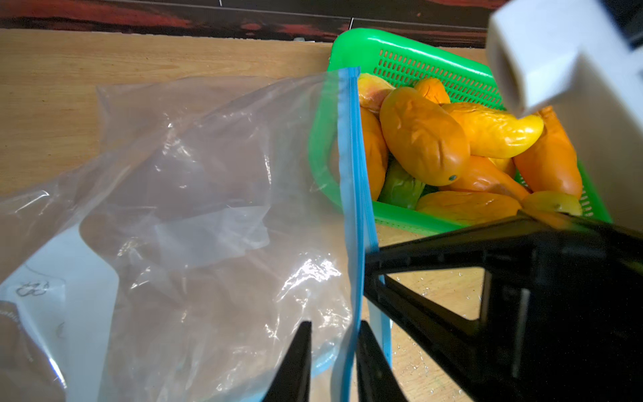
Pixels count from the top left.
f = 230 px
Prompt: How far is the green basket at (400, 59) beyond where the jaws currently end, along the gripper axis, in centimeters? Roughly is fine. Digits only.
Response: 32

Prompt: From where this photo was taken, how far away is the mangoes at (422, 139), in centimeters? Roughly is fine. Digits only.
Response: 23

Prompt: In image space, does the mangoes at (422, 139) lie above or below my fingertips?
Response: above

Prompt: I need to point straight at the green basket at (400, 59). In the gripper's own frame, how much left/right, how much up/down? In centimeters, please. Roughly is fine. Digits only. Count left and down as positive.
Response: -10, -12

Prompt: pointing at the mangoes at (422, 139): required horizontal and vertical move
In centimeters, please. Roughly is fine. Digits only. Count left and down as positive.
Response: -10, -4

